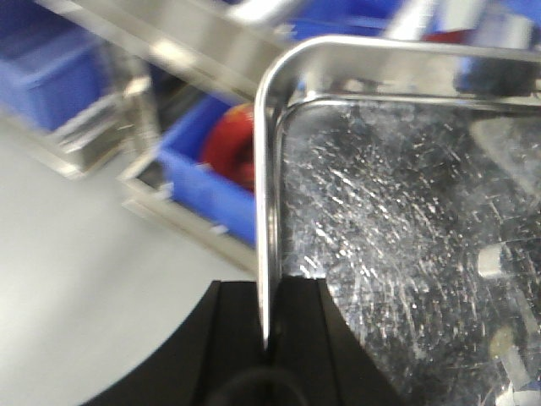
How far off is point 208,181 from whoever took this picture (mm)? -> It's 918 millimeters away.
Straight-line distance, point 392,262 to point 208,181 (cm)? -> They're about 79.0 centimeters apart.
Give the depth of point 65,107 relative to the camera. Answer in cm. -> I'd estimate 106.3 centimeters.
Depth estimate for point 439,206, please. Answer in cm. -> Somewhere near 15.2 centimeters.
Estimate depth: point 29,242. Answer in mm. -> It's roughly 1014 millimeters from the lens.
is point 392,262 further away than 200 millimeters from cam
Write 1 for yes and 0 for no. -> 0
